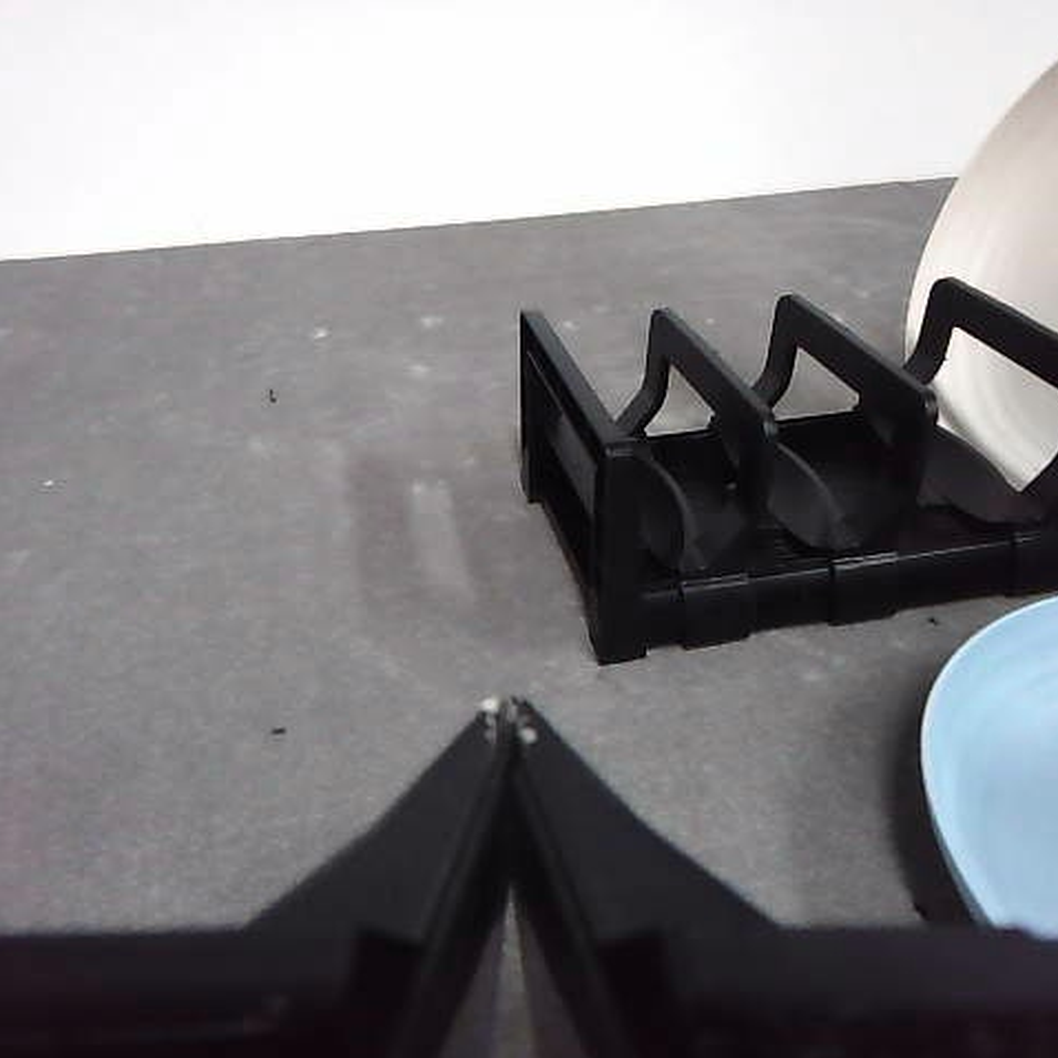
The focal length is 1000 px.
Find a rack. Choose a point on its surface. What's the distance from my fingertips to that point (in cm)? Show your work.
Where the fingertips would meet: at (507, 735), depth ≈ 13.3 cm
Rack: at (729, 530), depth ≈ 32.7 cm
Forward = object depth - fingertip depth = 32.7 - 13.3 = 19.4 cm
Right of the fingertips ≈ 7.2 cm
Down from the fingertips ≈ -2.8 cm
Straight-line distance = √(forward² + right² + down²) = √(19.4² + 7.2² + (-2.8)²) = 20.9 cm
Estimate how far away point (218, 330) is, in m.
0.586
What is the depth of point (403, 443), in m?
0.461
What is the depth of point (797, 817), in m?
0.272
